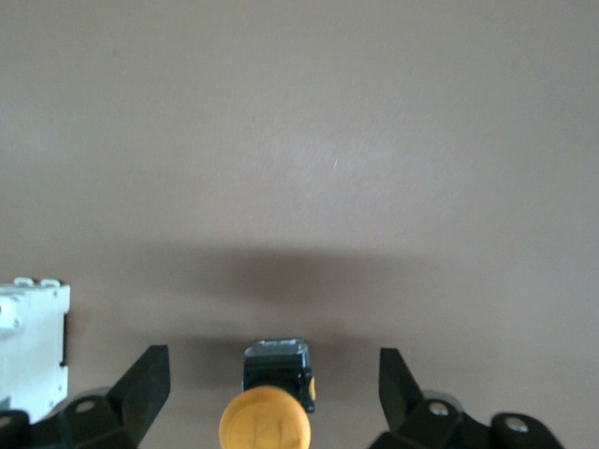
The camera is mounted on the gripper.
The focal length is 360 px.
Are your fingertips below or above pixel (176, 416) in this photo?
The fingertips appear above pixel (176, 416) in the photo.
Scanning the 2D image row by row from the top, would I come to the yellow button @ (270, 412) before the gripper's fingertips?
No.
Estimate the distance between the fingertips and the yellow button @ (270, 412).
The gap is 23 millimeters.
